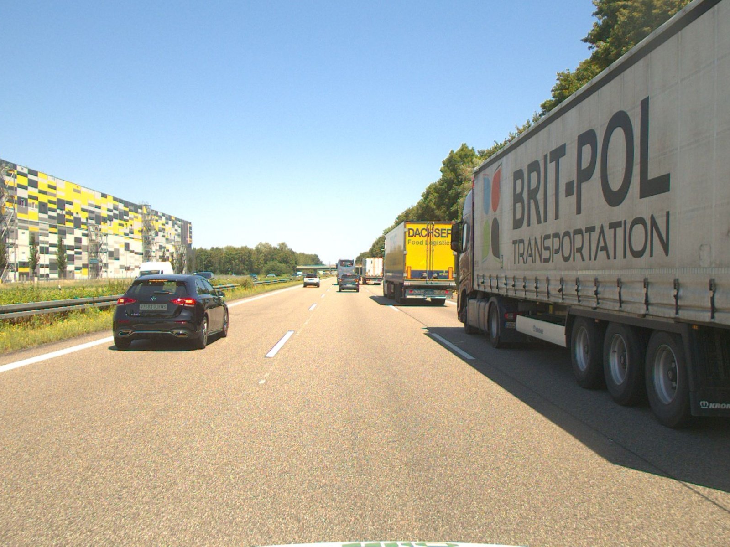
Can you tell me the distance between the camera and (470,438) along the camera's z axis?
697cm

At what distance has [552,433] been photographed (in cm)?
722

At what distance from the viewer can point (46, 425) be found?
7292 mm

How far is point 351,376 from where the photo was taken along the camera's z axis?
35.9 ft

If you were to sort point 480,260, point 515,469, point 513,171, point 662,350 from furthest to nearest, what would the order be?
point 480,260 > point 513,171 > point 662,350 > point 515,469

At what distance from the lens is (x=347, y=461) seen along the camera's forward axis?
6.07 meters

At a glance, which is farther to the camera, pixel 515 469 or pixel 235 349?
pixel 235 349

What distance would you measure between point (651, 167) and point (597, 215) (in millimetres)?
1743

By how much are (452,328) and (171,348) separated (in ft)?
33.2

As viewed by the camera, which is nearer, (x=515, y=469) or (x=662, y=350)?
(x=515, y=469)

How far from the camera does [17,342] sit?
47.8ft

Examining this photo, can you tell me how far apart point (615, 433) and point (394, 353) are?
724cm

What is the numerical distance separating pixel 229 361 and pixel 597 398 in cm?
634

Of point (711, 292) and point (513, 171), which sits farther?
point (513, 171)

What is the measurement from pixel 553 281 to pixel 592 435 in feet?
15.6

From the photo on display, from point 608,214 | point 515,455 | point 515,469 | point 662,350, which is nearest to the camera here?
point 515,469

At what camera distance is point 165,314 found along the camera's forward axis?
1243cm

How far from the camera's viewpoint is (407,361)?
12994mm

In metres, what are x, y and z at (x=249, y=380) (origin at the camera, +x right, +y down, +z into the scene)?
(-1.64, 1.45, 10.44)

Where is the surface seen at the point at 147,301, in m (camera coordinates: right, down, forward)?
(-3.68, 0.45, 12.45)

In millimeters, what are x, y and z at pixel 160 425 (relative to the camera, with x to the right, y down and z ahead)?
(-2056, 1455, 7422)

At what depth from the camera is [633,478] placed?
5.62 meters

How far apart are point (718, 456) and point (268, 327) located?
1579 cm
